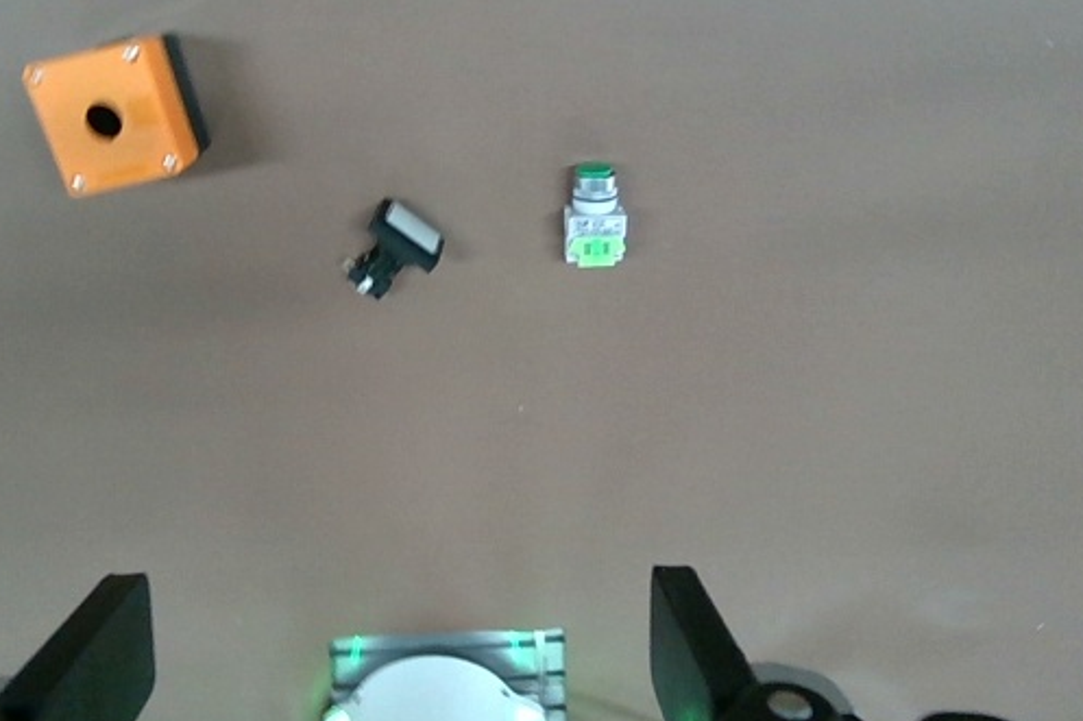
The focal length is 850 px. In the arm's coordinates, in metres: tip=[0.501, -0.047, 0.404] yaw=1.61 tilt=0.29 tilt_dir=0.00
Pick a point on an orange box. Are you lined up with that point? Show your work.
Orange box: at (116, 105)
Where the gripper would land: (449, 126)
Gap right in the picture ≈ -0.188 m
Gap up in the picture ≈ 0.028 m
Picture right, in the arm's axes = (cos(yaw), sin(yaw)) = (cos(1.61), sin(1.61)) = (-0.039, 0.999)
Picture up, in the arm's axes = (-sin(yaw), cos(yaw)) = (-0.999, -0.039)
Move = gap right × picture right + gap up × picture up = -0.188 × (-0.039, 0.999) + 0.028 × (-0.999, -0.039) = (-0.021, -0.189) m
Target = tip + move = (0.501, -0.047) + (-0.021, -0.189) = (0.480, -0.236) m
Distance to move = √((-0.021)² + (-0.189)²) = 0.190 m
Lined up (within 0.02 m)? 0.190 ≥ 0.02, so no
